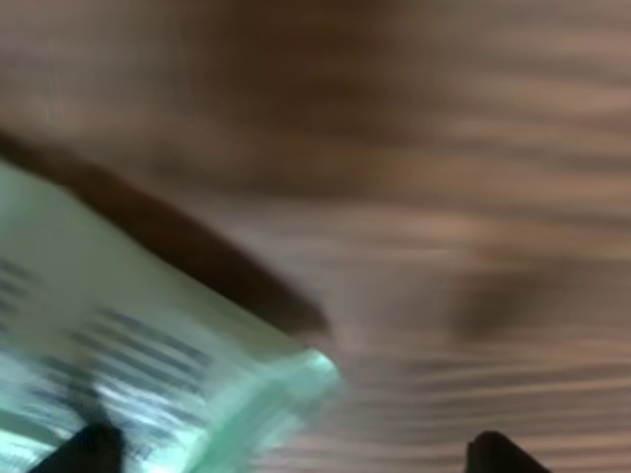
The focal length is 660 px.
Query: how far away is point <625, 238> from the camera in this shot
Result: 0.105 m
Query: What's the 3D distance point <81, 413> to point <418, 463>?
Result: 0.062 m
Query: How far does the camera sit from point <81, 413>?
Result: 0.111 m
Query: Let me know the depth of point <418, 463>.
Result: 0.124 m
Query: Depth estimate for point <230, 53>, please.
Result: 0.087 m
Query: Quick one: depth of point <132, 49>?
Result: 0.086 m
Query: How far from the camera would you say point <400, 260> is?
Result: 0.104 m
